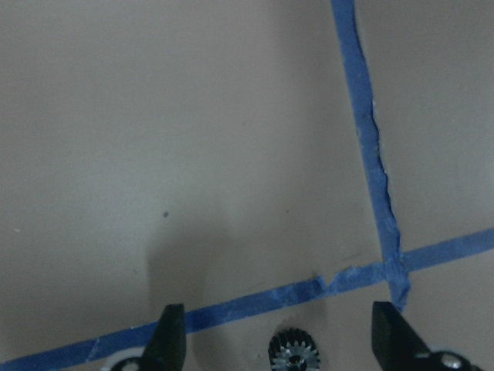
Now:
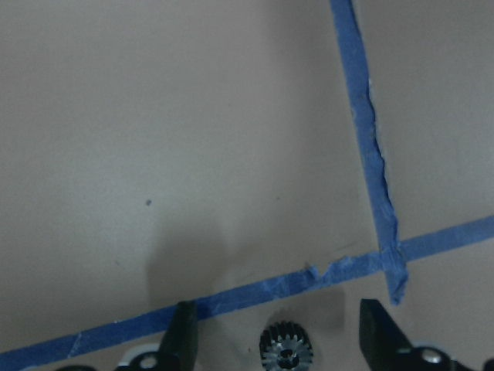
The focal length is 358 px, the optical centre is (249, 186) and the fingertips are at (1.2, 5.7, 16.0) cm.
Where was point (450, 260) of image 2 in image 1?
[450, 271]
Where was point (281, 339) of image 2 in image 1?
[289, 346]
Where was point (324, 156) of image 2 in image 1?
[331, 172]
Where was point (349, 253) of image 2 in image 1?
[354, 264]
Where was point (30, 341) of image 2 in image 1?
[49, 346]
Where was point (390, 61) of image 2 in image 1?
[393, 84]
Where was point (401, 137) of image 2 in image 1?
[403, 155]
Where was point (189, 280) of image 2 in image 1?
[202, 288]
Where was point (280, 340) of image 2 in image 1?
[289, 347]
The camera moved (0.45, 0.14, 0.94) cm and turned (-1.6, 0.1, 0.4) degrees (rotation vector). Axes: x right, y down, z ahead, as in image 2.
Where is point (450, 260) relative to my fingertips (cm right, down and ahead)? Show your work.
Same point in image 1: (450, 271)
Lens distortion: small
Without the rotation = (450, 271) rotated by (1.6, -0.1, -0.4) degrees = (448, 259)
Disparity in x = 448 − 450 = -2 px, too small to triangulate
Depth ≈ 15.6 cm
Right of the camera = (x − centre x) × depth ÷ focal length = (450 − 249) × 15.6 ÷ 358 = 8.8 cm
Down from the camera = (y − centre y) × depth ÷ focal length = (260 − 186) × 15.6 ÷ 358 = 3.2 cm
Offset = (right, down, depth) − fingertips = (8.8, 3.2, 15.6) − (1.2, 5.7, 16.0) = (7.6, -2.5, -0.4) cm
Would closing now pinch that exact spot? no
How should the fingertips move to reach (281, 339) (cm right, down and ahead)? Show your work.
Same point in image 1: (289, 346)
Lens distortion: small
Without the rotation = (289, 346) rotated by (1.6, -0.1, -0.4) degrees = (289, 334)
Disparity in x = 289 − 281 = 8 px, too small to triangulate
Depth ≈ 14.8 cm
Right of the camera = (x − centre x) × depth ÷ focal length = (281 − 249) × 14.8 ÷ 358 = 1.3 cm
Down from the camera = (y − centre y) × depth ÷ focal length = (339 − 186) × 14.8 ÷ 358 = 6.3 cm
Offset = (right, down, depth) − fingertips = (1.3, 6.3, 14.8) − (1.2, 5.7, 16.0) = (0.1, 0.6, -1.2) cm
Would closing now pinch that exact spot? yes
